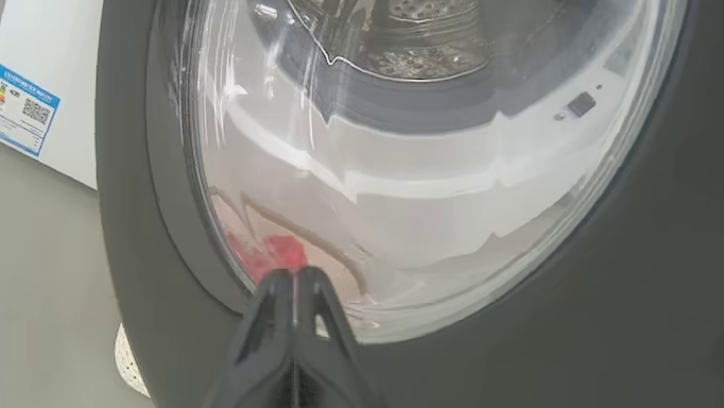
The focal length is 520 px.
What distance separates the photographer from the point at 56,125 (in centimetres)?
55.7

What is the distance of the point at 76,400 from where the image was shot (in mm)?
514

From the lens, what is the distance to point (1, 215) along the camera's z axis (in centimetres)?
55.3

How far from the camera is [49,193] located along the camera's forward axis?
607 millimetres

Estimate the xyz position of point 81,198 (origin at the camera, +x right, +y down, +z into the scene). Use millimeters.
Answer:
(-366, -7, 636)

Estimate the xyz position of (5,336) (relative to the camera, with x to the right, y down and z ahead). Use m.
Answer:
(-0.370, 0.140, 0.495)

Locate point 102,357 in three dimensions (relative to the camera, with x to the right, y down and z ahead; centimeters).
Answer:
(-29.2, 17.5, 55.3)

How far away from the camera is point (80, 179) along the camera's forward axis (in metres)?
0.619

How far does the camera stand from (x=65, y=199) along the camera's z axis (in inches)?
24.35

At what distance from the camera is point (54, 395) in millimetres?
500

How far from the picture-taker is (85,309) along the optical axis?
1.857 feet

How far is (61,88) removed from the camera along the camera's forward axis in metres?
0.518
